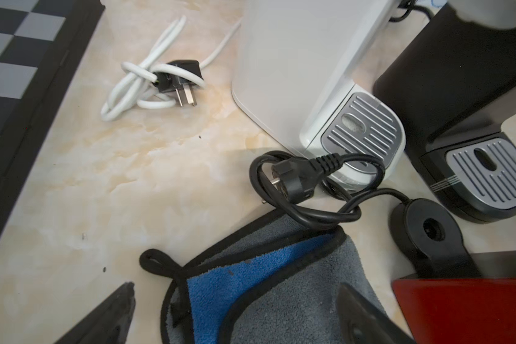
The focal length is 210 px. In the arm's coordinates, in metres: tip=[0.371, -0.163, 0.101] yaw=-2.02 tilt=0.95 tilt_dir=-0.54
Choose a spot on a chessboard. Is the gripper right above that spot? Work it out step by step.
Chessboard: at (15, 43)
Spot straight below the gripper: (223, 294)
Gap right in the picture ≈ -0.214 m
Gap up in the picture ≈ 0.203 m
Picture right, in the arm's axes = (cos(yaw), sin(yaw)) = (cos(-2.02), sin(-2.02)) = (-0.434, -0.901)
Picture up, in the arm's axes = (-sin(yaw), cos(yaw)) = (0.901, -0.434)
Move = gap right · picture right + gap up · picture up = -0.214 · (-0.434, -0.901) + 0.203 · (0.901, -0.434) = (0.276, 0.105) m
Goal = tip + move = (0.371, -0.163) + (0.276, 0.105) = (0.647, -0.058) m
Length of the move = √(0.276² + 0.105²) = 0.295 m
Lined up (within 0.02 m)? 0.295 ≥ 0.02, so no
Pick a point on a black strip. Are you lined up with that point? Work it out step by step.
Black strip: at (321, 251)
Spot straight below the gripper: (223, 294)
Gap right in the picture ≈ 0.076 m
Gap up in the picture ≈ 0.028 m
Picture right, in the arm's axes = (cos(yaw), sin(yaw)) = (cos(-2.02), sin(-2.02)) = (-0.434, -0.901)
Picture up, in the arm's axes = (-sin(yaw), cos(yaw)) = (0.901, -0.434)
Move = gap right · picture right + gap up · picture up = 0.076 · (-0.434, -0.901) + 0.028 · (0.901, -0.434) = (-0.008, -0.081) m
Goal = tip + move = (0.371, -0.163) + (-0.008, -0.081) = (0.363, -0.244) m
Length of the move = √((-0.008)² + (-0.081)²) = 0.081 m
Lined up (within 0.02 m)? 0.081 ≥ 0.02, so no
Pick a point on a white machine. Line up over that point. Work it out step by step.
White machine: at (305, 42)
Spot straight below the gripper: (223, 294)
Gap right in the picture ≈ 0.047 m
Gap up in the picture ≈ 0.151 m
Picture right, in the arm's axes = (cos(yaw), sin(yaw)) = (cos(-2.02), sin(-2.02)) = (-0.434, -0.901)
Picture up, in the arm's axes = (-sin(yaw), cos(yaw)) = (0.901, -0.434)
Move = gap right · picture right + gap up · picture up = 0.047 · (-0.434, -0.901) + 0.151 · (0.901, -0.434) = (0.116, -0.108) m
Goal = tip + move = (0.371, -0.163) + (0.116, -0.108) = (0.487, -0.271) m
Length of the move = √(0.116² + (-0.108)²) = 0.158 m
Lined up to begin with (within 0.02 m)? 0.158 ≥ 0.02, so no
